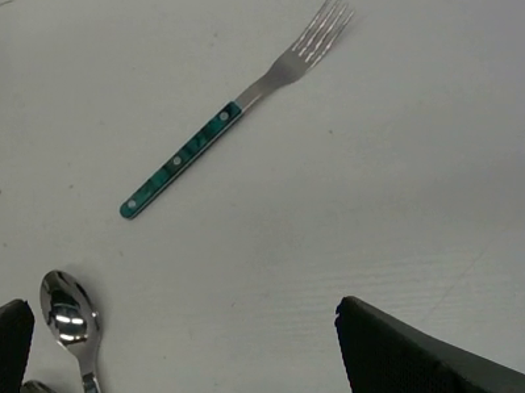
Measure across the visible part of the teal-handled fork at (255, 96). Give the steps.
True size: about 21.8 cm
Endpoints: (135, 217), (348, 4)
Size in the image = sqrt((348 - 135)^2 + (217 - 4)^2) = 301 px
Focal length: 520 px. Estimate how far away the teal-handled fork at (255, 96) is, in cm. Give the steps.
Distance from the camera = focal length * true size / size in the image = 520 * 21.8 / 301 = 37.7 cm
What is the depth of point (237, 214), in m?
0.361
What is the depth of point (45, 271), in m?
0.403
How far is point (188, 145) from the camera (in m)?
0.375
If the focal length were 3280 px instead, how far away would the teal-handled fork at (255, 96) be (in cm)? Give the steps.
Distance from the camera = focal length * true size / size in the image = 3280 * 21.8 / 301 = 237.6 cm
